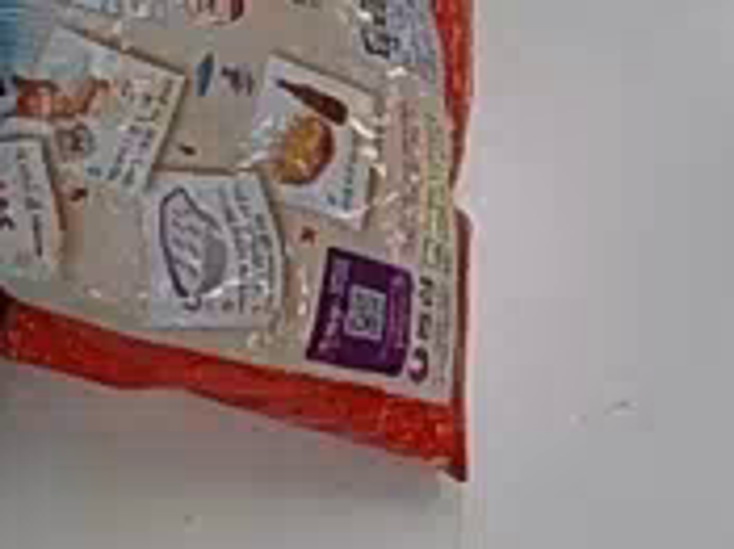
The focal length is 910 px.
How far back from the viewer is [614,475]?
29.2cm

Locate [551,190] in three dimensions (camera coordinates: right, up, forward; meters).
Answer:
(0.065, 0.031, 0.332)

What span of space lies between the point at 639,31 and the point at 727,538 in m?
0.218

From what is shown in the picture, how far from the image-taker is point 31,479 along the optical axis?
0.654 feet

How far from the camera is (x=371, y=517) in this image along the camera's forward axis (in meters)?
0.242

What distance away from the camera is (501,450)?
0.273 m

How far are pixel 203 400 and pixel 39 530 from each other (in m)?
0.049

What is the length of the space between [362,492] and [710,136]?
0.807 ft

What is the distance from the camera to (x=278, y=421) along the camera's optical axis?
233 mm

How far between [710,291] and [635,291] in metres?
0.041

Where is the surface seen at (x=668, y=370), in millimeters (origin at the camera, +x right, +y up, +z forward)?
(102, -32, 325)

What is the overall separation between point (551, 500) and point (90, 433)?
0.136 m

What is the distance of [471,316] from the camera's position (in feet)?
0.944

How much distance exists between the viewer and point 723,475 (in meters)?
0.318

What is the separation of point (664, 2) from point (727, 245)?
131 millimetres

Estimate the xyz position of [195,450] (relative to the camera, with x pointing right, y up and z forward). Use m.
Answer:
(-0.042, -0.042, 0.222)

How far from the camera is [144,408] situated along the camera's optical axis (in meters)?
0.219

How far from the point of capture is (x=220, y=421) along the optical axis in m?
0.228
